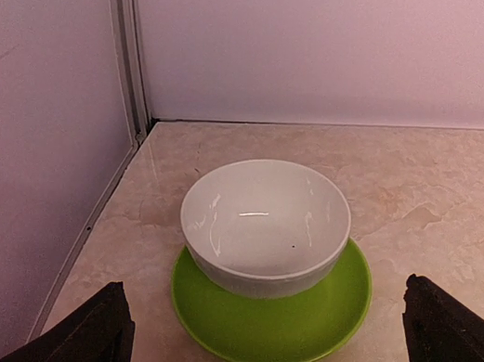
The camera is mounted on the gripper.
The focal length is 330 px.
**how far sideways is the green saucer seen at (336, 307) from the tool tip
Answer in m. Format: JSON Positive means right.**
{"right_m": 0.053}

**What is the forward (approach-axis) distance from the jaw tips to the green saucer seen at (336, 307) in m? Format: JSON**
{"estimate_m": 0.077}

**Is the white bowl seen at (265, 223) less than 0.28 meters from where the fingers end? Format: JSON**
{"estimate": true}

